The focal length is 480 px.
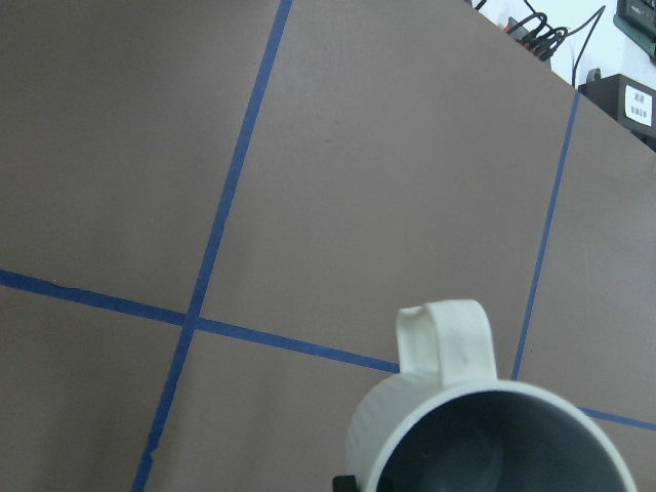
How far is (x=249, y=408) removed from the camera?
0.40 meters

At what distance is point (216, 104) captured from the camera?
0.39 meters

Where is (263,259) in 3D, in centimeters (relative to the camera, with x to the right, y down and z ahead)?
(-5.5, 0.9, 40.8)

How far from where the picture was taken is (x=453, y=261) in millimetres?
517

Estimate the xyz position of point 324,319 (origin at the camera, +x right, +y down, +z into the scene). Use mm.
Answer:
(-4, 65, 438)

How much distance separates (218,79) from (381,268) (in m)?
0.23

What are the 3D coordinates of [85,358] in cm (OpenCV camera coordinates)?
(-17.4, 7.8, 34.1)

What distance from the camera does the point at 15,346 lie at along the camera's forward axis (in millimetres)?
320

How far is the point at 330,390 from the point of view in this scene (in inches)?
17.43

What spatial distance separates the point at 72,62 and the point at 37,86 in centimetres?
2.9

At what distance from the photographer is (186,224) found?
37.5 centimetres

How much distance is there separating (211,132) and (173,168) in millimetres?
43

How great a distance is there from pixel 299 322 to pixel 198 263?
10.5cm

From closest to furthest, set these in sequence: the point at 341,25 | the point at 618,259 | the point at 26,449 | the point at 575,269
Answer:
the point at 26,449 < the point at 341,25 < the point at 575,269 < the point at 618,259

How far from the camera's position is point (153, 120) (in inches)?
14.21

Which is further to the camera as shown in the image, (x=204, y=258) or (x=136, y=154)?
(x=204, y=258)

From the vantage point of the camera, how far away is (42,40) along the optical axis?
12.76 inches

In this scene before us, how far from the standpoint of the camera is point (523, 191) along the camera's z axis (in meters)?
0.57

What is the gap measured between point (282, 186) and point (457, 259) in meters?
0.22

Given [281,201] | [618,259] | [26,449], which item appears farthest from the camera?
[618,259]

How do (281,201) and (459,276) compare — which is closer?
(281,201)

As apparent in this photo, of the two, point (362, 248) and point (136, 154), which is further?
point (362, 248)

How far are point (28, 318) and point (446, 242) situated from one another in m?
0.38
